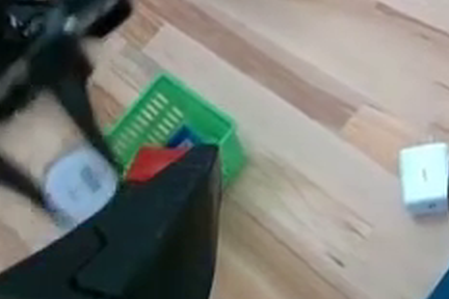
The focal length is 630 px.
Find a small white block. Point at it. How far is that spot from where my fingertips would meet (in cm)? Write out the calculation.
Where the fingertips would meet: at (338, 171), depth: about 10.9 cm
Small white block: at (424, 159), depth: about 46.8 cm
Ahead = object depth - fingertip depth = 46.8 - 10.9 = 35.9 cm
Right of the fingertips: about 9.9 cm
Down from the fingertips: about 5.2 cm
Distance = sqrt(ahead^2 + right^2 + down^2) = sqrt(35.9^2 + 9.9^2 + 5.2^2) = 37.6 cm
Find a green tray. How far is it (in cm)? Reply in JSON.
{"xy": [168, 108], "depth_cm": 59.9}
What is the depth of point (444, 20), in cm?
56.1
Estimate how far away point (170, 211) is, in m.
0.078
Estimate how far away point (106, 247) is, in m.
0.068
